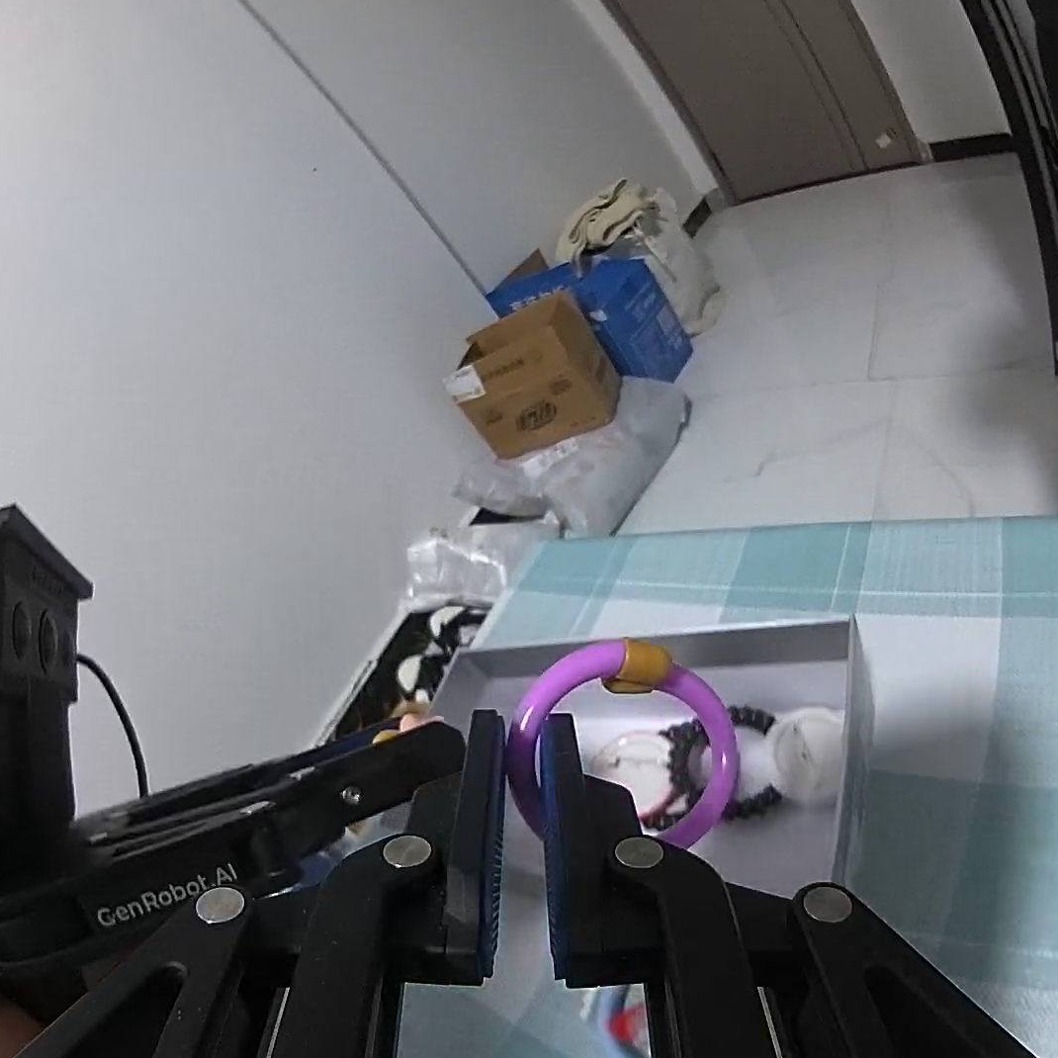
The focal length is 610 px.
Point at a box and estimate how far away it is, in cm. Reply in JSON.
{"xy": [537, 378], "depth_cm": 106.5}
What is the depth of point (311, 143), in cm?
94.5
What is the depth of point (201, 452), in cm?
88.4
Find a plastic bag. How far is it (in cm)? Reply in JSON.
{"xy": [592, 477], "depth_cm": 105.3}
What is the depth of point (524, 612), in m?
0.383
